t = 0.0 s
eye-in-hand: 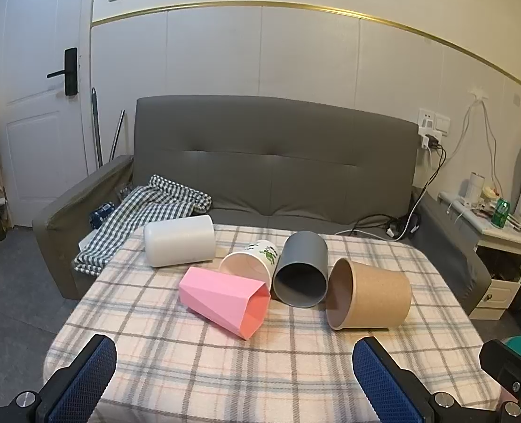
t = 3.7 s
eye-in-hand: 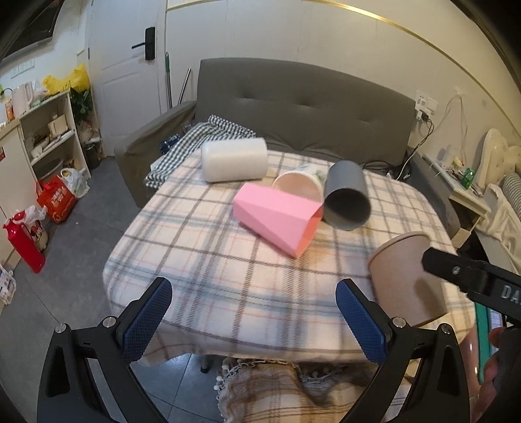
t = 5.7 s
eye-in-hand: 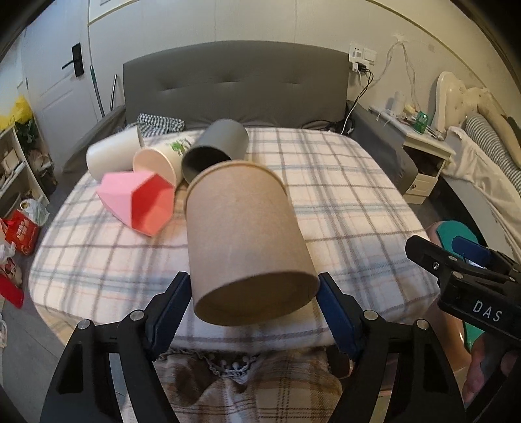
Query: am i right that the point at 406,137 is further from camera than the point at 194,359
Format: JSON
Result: {"value": true}
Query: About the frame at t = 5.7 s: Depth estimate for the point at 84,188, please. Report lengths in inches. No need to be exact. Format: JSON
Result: {"value_in": 10}
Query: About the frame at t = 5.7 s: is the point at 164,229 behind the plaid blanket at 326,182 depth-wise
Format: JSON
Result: {"value": false}
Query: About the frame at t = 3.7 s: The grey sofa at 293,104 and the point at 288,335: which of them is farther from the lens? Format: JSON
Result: {"value": "grey sofa at 293,104"}
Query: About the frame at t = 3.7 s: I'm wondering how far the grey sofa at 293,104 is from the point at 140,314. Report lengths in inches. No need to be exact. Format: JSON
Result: {"value_in": 39}
